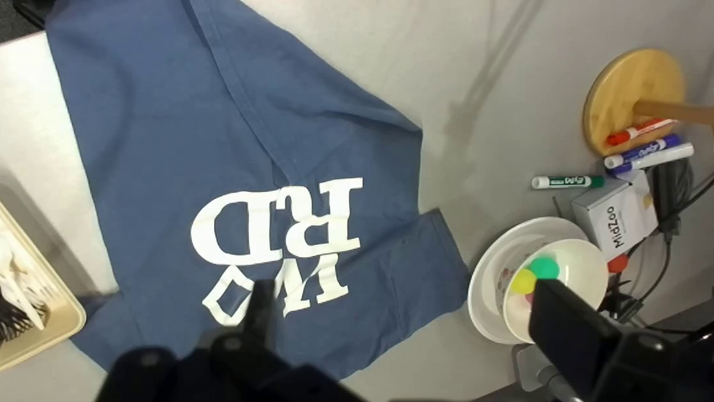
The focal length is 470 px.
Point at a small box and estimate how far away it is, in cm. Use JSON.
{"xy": [614, 209], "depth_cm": 75.8}
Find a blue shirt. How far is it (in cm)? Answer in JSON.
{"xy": [251, 160], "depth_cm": 61.0}
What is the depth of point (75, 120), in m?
0.55
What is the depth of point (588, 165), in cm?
74.5
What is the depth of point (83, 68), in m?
0.54
